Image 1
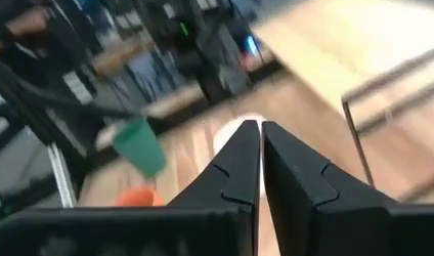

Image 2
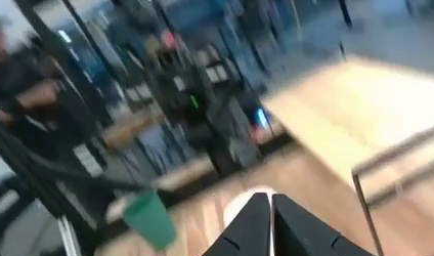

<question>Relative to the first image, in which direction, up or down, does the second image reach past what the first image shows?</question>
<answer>up</answer>
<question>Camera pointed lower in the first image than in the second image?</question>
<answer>yes</answer>
